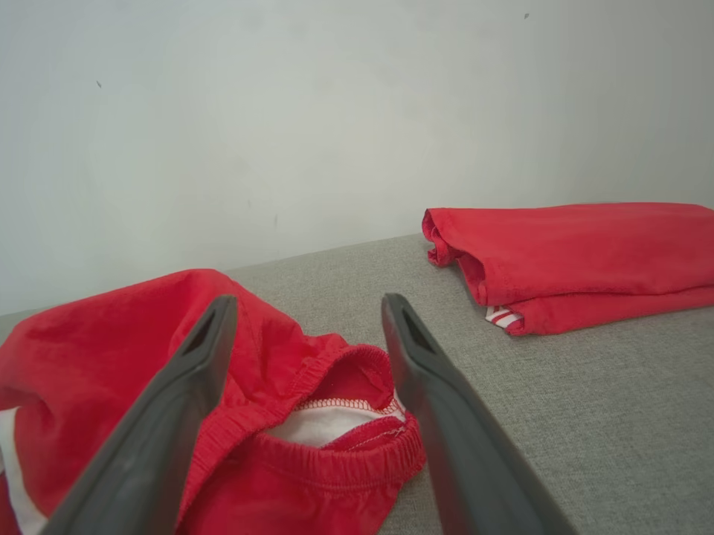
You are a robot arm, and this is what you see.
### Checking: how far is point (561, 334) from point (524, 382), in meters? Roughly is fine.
0.05 m

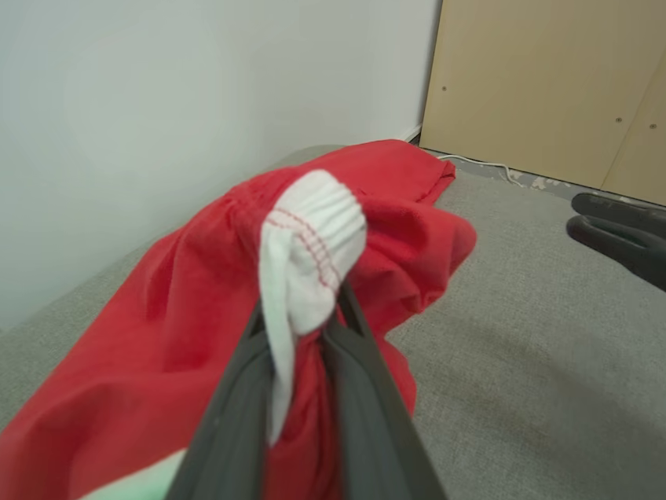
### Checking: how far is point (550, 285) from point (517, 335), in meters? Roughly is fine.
0.09 m

